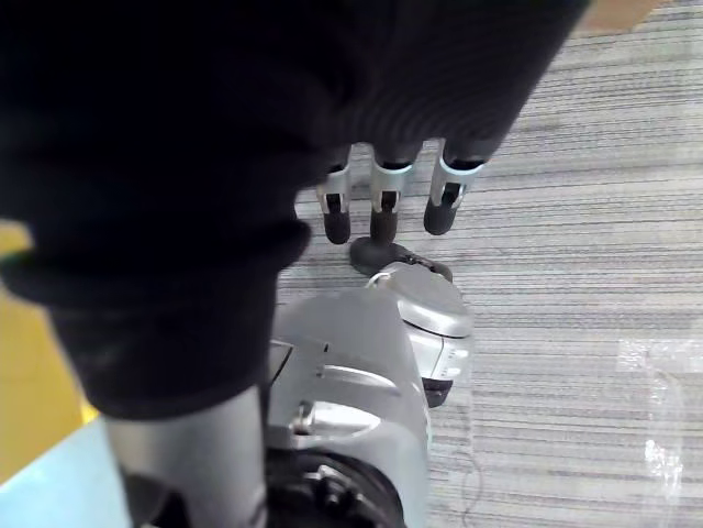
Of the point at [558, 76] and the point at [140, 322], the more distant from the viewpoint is the point at [558, 76].
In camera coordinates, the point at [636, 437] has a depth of fifty-four centimetres.
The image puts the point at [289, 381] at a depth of eighteen centimetres.
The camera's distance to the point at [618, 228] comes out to fifty-two centimetres.
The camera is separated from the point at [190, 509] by eight centimetres.
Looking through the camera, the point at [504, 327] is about fifty-seven centimetres away.
